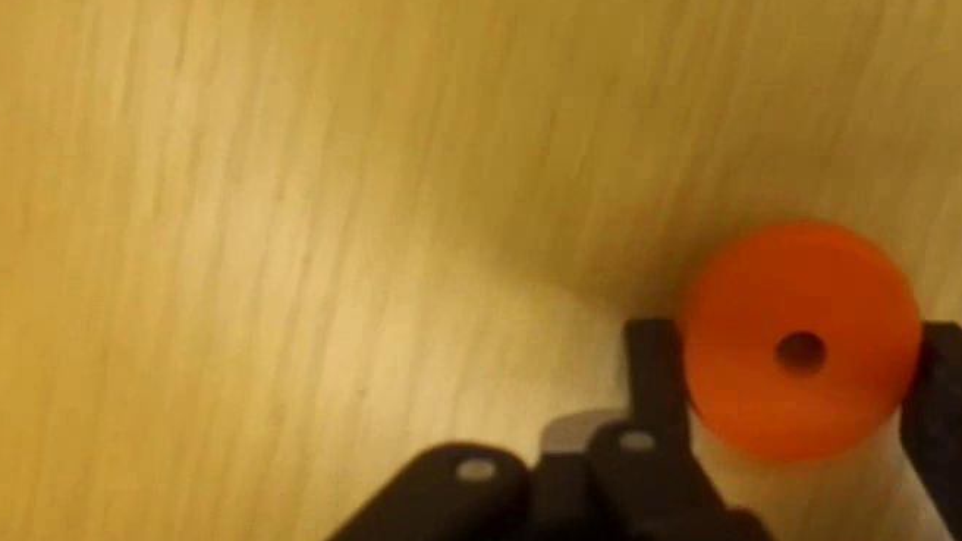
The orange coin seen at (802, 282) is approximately 3.5 cm in width.
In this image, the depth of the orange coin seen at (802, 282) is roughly 15.4 cm.
